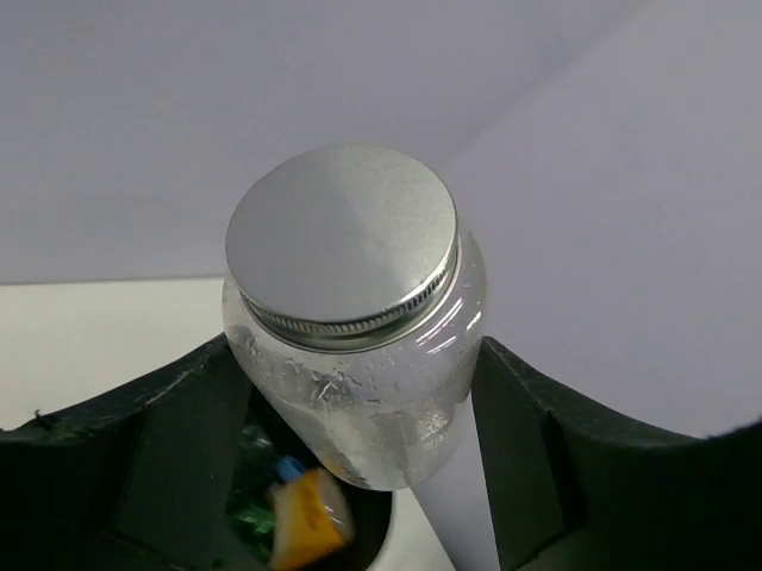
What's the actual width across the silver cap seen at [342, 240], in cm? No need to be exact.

About 5 centimetres.

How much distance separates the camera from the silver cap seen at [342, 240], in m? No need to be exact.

About 0.10 metres.

